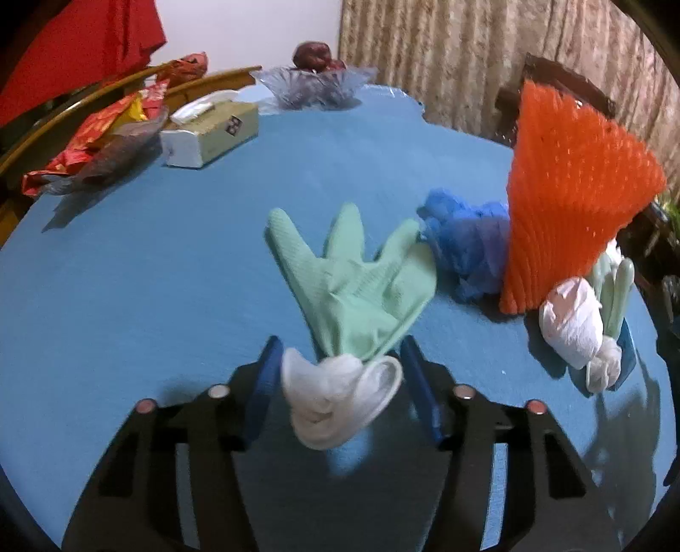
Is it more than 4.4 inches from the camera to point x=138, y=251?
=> Yes
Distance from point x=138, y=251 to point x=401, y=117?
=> 19.3 inches
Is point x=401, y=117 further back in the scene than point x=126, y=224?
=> Yes
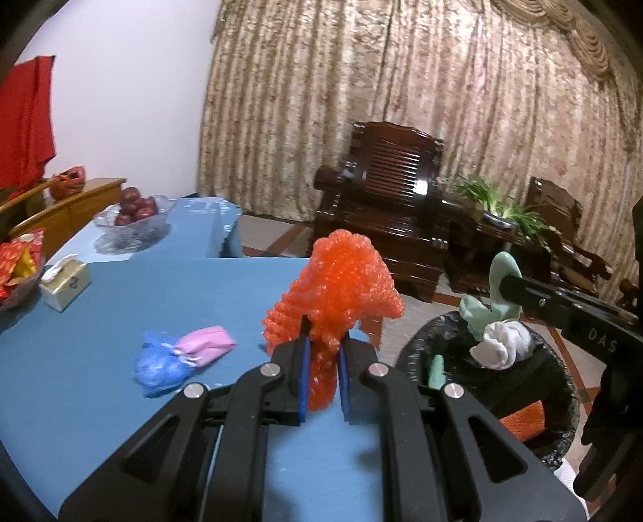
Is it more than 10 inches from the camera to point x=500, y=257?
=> No
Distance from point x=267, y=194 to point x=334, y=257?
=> 90.1 inches
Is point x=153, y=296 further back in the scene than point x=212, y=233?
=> No
